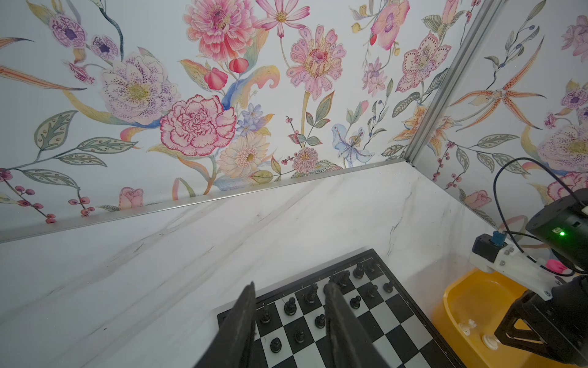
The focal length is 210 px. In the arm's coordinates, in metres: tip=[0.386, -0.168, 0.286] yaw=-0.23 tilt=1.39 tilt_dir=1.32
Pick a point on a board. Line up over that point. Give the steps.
Board: at (411, 345)
Where the gripper would land: below the picture
Gap right in the picture ≈ 0.222 m
Gap up in the picture ≈ 0.061 m
Picture right, in the arm's axes = (cos(yaw), sin(yaw)) = (cos(-0.23), sin(-0.23)) = (0.974, -0.228)
Picture up, in the arm's axes = (-sin(yaw), cos(yaw)) = (0.228, 0.974)
Move = gap right × picture right + gap up × picture up = 0.222 × (0.974, -0.228) + 0.061 × (0.228, 0.974) = (0.230, 0.009) m
Target = tip + move = (0.386, -0.168) + (0.230, 0.009) = (0.616, -0.159) m
Distance to move = √(0.230² + 0.009²) = 0.230 m
Already lined up (within 0.02 m)? 0.230 ≥ 0.02, so no
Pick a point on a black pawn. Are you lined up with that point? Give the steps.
Black pawn: at (276, 344)
Where the gripper would land: below the picture
Gap right in the picture ≈ 0.016 m
Gap up in the picture ≈ 0.056 m
Picture right, in the arm's axes = (cos(yaw), sin(yaw)) = (cos(-0.23), sin(-0.23)) = (0.974, -0.228)
Picture up, in the arm's axes = (-sin(yaw), cos(yaw)) = (0.228, 0.974)
Move = gap right × picture right + gap up × picture up = 0.016 × (0.974, -0.228) + 0.056 × (0.228, 0.974) = (0.028, 0.051) m
Target = tip + move = (0.386, -0.168) + (0.028, 0.051) = (0.414, -0.117) m
Distance to move = √(0.028² + 0.051²) = 0.058 m
Lined up (within 0.02 m)? 0.058 ≥ 0.02, so no
